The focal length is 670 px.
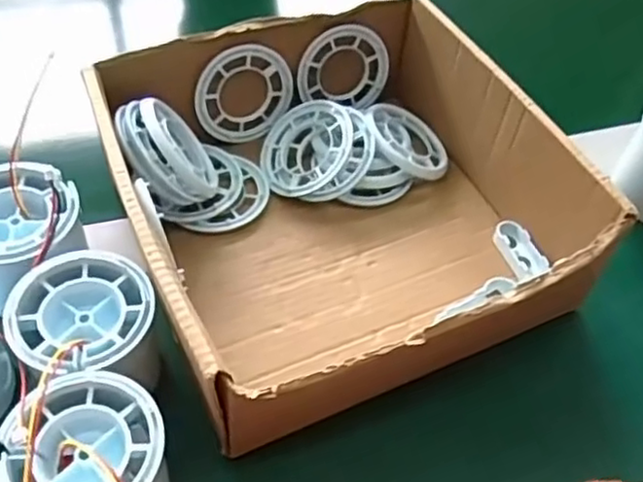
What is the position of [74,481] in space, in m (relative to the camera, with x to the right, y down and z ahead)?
(-0.087, 0.085, 0.239)

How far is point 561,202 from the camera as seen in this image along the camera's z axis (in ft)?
1.063

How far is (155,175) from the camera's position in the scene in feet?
1.040

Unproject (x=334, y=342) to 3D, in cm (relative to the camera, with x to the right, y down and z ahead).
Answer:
(0.6, 4.8, 31.5)

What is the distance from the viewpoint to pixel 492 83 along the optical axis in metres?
0.343

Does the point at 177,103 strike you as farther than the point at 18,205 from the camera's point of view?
Yes

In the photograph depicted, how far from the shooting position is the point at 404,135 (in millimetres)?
389

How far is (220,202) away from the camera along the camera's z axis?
1.153ft

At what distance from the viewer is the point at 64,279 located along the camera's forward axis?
277 millimetres

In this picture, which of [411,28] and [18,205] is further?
[411,28]

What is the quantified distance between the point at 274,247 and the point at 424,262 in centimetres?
7.8

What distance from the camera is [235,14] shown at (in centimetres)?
106.8

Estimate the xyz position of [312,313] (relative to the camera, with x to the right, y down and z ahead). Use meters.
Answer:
(-0.004, 0.035, 0.324)

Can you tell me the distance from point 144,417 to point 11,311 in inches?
2.72

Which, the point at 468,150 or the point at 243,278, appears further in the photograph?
the point at 468,150

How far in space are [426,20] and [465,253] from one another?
131 mm

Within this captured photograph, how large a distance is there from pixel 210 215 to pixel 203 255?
0.022 metres

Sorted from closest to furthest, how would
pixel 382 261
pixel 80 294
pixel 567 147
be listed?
pixel 80 294
pixel 567 147
pixel 382 261

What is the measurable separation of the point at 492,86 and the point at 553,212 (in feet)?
0.236

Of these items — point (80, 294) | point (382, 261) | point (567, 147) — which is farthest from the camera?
point (382, 261)

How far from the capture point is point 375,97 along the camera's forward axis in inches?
16.31

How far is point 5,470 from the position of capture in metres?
0.224

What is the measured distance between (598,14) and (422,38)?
1.962 ft
